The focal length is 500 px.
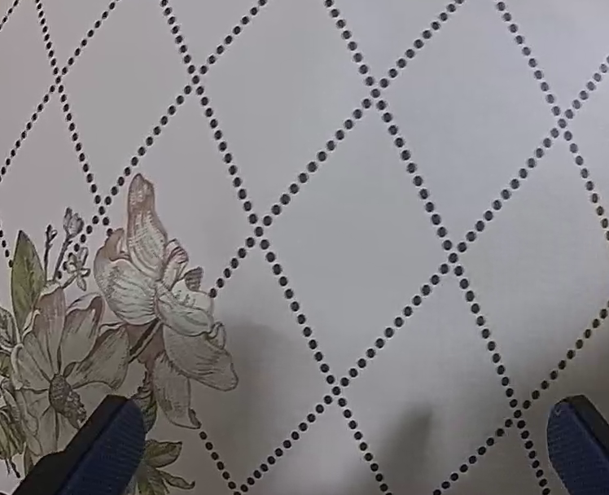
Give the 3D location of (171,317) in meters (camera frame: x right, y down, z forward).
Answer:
(-0.050, 0.026, 0.183)

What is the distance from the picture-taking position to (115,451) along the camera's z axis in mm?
96

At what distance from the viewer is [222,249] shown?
0.18m

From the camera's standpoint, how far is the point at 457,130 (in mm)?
163

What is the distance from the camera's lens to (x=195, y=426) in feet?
0.61

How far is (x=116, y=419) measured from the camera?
9.8 cm

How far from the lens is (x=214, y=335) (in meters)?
0.18

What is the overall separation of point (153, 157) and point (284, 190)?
0.05m

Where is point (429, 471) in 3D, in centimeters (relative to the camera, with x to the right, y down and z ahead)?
(4.6, 8.4, 17.0)

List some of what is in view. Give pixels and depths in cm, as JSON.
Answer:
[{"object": "patterned counter", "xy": [340, 108], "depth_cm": 16.9}]

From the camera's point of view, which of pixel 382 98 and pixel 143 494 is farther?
pixel 143 494

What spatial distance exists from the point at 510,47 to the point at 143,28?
0.14 metres

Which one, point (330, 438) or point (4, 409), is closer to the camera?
point (330, 438)

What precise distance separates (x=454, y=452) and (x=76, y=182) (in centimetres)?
18.2

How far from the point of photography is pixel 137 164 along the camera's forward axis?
18.4cm

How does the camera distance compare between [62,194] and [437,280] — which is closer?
[437,280]

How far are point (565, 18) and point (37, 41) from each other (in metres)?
0.22

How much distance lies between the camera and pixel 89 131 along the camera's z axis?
0.615 feet
